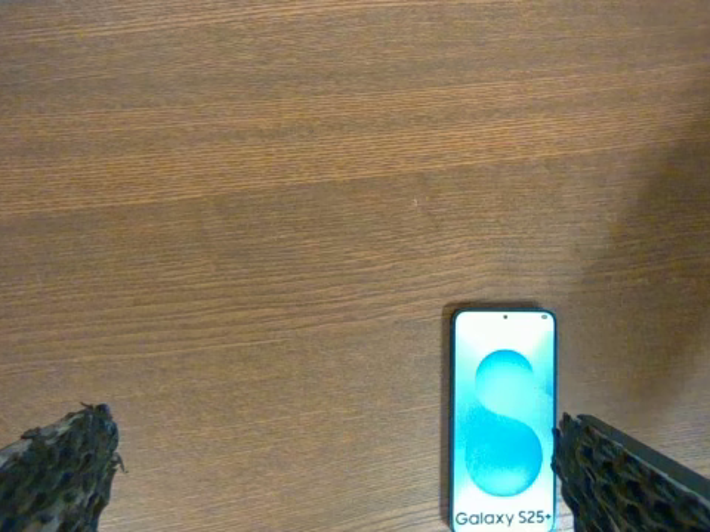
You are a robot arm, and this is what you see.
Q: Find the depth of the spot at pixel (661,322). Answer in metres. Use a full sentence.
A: The distance between the lens and the spot at pixel (661,322) is 0.37 m.
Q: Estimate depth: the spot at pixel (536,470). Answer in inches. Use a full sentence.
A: From the viewpoint of this photo, the spot at pixel (536,470) is 13 in away.
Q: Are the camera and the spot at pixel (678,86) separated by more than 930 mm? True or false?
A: false
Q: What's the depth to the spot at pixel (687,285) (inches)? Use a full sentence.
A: The estimated depth of the spot at pixel (687,285) from the camera is 15 in.
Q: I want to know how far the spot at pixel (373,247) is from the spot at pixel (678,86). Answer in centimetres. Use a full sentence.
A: The segment joining the spot at pixel (373,247) and the spot at pixel (678,86) has a length of 27 cm.
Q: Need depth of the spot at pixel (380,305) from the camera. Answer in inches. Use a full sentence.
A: Along the camera's viewing axis, the spot at pixel (380,305) is 13 in out.
